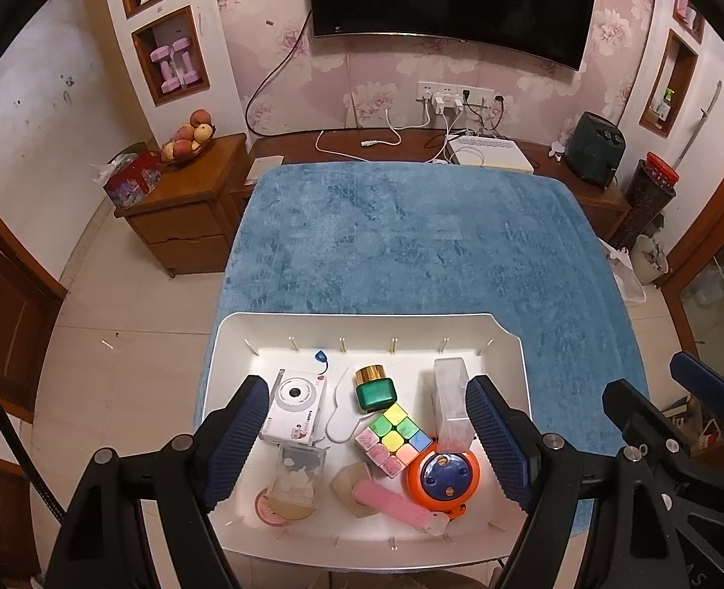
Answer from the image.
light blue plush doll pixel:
no light blue plush doll visible
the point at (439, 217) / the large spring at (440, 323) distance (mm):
no large spring visible
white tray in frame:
yes
